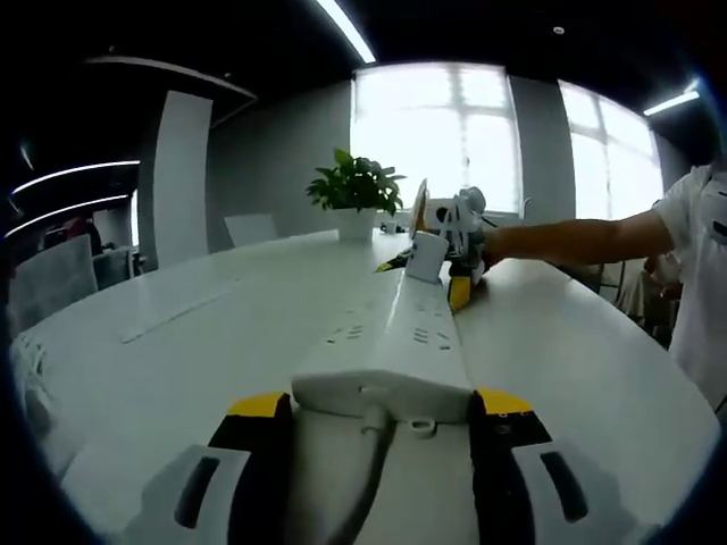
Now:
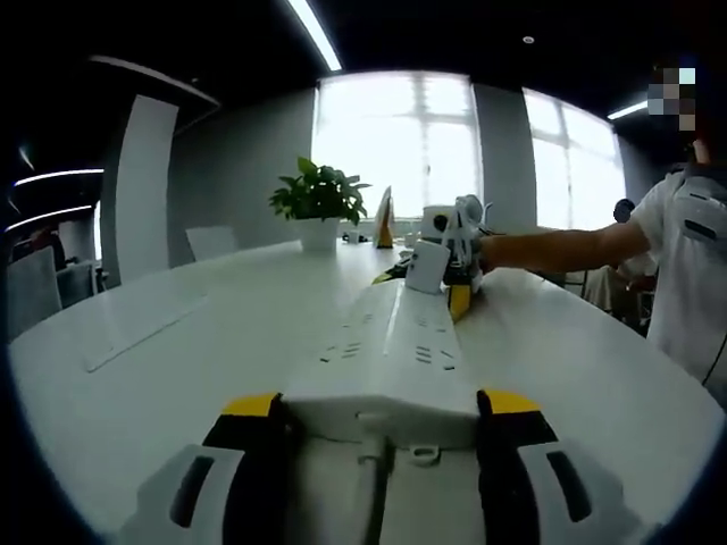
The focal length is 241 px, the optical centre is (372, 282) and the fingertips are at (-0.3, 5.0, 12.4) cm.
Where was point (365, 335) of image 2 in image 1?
[368, 319]
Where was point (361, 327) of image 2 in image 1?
[365, 312]
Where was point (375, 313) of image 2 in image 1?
[378, 300]
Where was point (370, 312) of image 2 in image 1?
[374, 299]
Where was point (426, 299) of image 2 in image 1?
[426, 287]
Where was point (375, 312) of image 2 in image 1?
[378, 299]
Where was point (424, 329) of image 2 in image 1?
[422, 314]
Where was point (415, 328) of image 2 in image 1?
[414, 313]
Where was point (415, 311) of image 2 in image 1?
[414, 298]
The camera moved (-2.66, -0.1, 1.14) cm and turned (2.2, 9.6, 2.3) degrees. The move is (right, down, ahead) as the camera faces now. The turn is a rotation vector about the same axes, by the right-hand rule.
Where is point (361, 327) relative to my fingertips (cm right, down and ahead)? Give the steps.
In image 1: (365, 312)
Lens distortion: small
Corrected for the turn = (365, 312) rotated by (-2.2, -9.6, -2.3) degrees = (325, 323)
Shift in x = 325 - 361 = -36 px
Pixels from centre = 325 - 372 = -47 px
Depth = (focal length * move right - pixels from centre * move ahead) / shift = (241 * (-2.66) - (-47) * 1.14) / (-36) = (-641.06 - (-53.58)) / (-36) = -587.48 / (-36) = 16.3 cm
Right of the camera = (x - centre x) * depth / focal length = (361 - 372) * 16.3 / 241 = -0.7 cm
Down from the camera = (y - centre y) * depth / focal length = (327 - 282) * 16.3 / 241 = 3.0 cm
From the fingertips = (right, down, depth) - fingertips = (-0.7, 3.0, 16.3) - (-0.3, 5.0, 12.4) = (-0.4, -2.0, 3.9) cm
Between the fingers? no
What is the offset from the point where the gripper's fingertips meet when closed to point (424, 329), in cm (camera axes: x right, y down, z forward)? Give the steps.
In image 1: (422, 314)
Lens distortion: small
Corrected for the turn = (422, 314) rotated by (-2.2, -9.6, -2.3) degrees = (382, 322)
Shift in x = 382 - 424 = -42 px
Pixels from centre = 382 - 372 = 10 px
Depth = (focal length * move right - pixels from centre * move ahead) / shift = (241 * (-2.66) - 10 * 1.14) / (-42) = (-641.06 - 11.4) / (-42) = -652.46 / (-42) = 15.5 cm
Right of the camera ~ 3.4 cm
Down from the camera ~ 3.2 cm
From the fingertips = (right, down, depth) - fingertips = (3.4, 3.2, 15.5) - (-0.3, 5.0, 12.4) = (3.7, -1.8, 3.1) cm
Between the fingers? no
